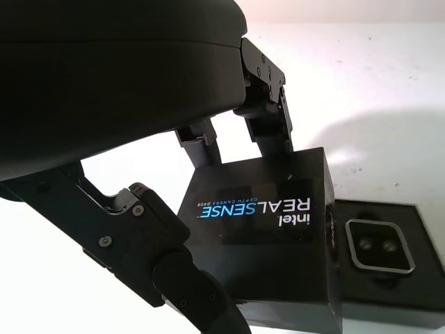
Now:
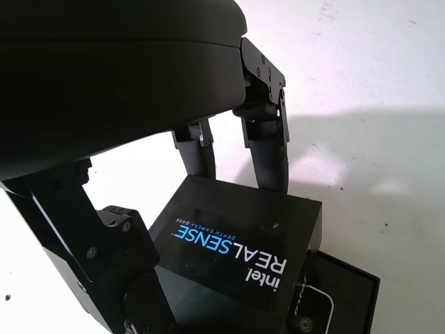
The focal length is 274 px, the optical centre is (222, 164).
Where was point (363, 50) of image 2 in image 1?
[330, 69]
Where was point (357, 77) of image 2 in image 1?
[336, 86]
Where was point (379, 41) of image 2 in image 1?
[337, 61]
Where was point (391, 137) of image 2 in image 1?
[380, 116]
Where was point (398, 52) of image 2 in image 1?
[353, 64]
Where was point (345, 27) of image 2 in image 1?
[310, 59]
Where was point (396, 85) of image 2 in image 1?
[364, 84]
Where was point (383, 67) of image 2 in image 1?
[349, 75]
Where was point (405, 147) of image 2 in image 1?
[393, 118]
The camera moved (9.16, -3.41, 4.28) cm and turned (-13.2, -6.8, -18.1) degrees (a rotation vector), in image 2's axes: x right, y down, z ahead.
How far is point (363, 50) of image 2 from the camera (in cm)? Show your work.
Same point in image 1: (330, 69)
Lens distortion: small
Corrected for the turn = (330, 69) rotated by (13.2, 6.8, 18.1) degrees = (423, 35)
Parallax in x = 423 - 363 = 60 px
Pixels from centre = 423 - 222 = 201 px
Depth = (focal length × move right - pixels from centre × move ahead) / parallax = (274 × 9.16 - 201 × 4.28) / 60 = (2509.84 - 860.28) / 60 = 1649.56 / 60 = 27.5 cm
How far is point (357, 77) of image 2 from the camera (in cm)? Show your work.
Same point in image 1: (336, 86)
Lens distortion: small
Corrected for the turn = (336, 86) rotated by (13.2, 6.8, 18.1) degrees = (421, 58)
Parallax in x = 421 - 357 = 64 px
Pixels from centre = 421 - 222 = 199 px
Depth = (focal length × move right - pixels from centre × move ahead) / parallax = (274 × 9.16 - 199 × 4.28) / 64 = (2509.84 - 851.72) / 64 = 1658.12 / 64 = 25.9 cm
